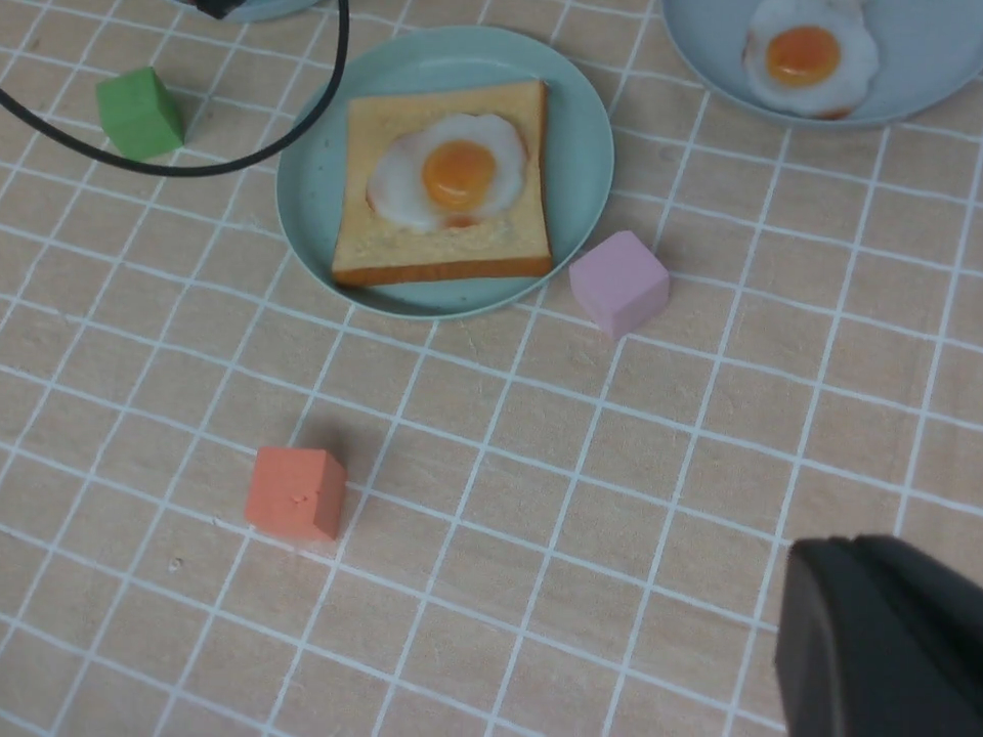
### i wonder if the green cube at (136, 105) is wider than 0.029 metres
Yes.

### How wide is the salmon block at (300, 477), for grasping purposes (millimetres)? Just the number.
44

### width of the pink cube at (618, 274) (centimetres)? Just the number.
4.2

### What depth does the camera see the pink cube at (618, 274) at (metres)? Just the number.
0.448

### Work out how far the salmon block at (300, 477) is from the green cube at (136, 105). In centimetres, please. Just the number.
25.0

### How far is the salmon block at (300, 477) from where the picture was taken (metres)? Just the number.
0.433

